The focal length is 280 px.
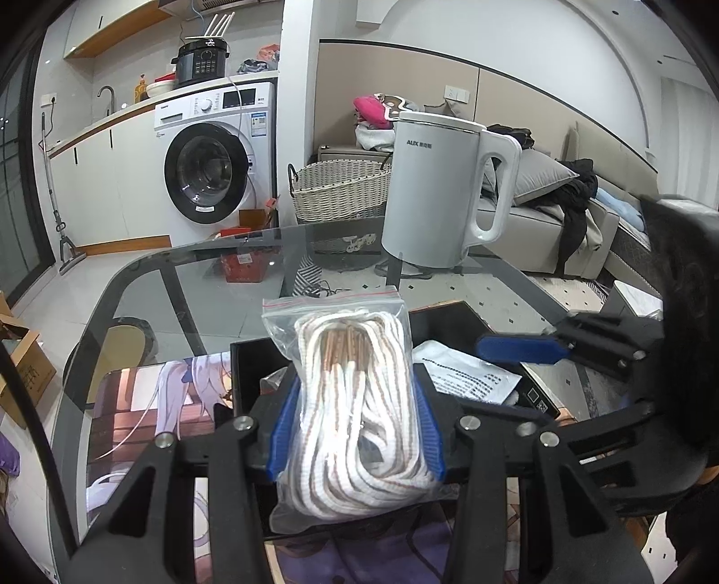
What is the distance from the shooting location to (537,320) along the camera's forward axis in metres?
0.327

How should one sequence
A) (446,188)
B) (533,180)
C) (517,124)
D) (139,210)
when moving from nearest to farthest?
1. (446,188)
2. (533,180)
3. (139,210)
4. (517,124)

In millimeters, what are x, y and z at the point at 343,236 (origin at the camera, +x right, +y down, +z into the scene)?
(-27, -111, 485)

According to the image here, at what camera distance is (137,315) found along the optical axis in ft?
0.938

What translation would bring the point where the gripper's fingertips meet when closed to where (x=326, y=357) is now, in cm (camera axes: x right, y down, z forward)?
(-1.3, -1.0, -1.7)

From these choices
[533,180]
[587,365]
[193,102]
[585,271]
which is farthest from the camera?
[585,271]

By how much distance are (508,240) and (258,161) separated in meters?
1.212

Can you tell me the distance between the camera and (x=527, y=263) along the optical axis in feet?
4.076

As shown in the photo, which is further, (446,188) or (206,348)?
(446,188)

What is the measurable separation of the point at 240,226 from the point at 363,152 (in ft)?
2.371

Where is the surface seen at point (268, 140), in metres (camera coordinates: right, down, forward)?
(-0.395, -0.696, 1.025)

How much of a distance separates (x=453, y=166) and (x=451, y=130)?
0.051 metres

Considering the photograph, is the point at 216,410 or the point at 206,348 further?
the point at 206,348

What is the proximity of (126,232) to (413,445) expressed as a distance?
191.9 cm

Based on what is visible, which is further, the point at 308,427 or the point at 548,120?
the point at 548,120

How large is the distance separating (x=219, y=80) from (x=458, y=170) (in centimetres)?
121.7

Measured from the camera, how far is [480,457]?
0.202 ft

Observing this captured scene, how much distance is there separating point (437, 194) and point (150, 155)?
1.475 meters

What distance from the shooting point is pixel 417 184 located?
13.85 inches

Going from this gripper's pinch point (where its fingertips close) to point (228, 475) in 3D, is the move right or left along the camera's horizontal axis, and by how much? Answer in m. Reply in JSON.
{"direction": "left", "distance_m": 0.033}

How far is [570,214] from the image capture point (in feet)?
3.597

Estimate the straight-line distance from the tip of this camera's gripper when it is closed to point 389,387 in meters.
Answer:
0.027

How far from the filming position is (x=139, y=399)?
184 millimetres

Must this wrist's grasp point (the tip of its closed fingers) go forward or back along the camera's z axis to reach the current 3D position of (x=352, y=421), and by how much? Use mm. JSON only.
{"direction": "back", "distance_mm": 38}

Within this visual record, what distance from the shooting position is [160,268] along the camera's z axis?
0.391 metres

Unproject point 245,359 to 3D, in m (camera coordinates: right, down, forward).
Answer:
(-0.071, 0.038, 0.161)

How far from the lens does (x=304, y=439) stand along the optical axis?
8.5 centimetres
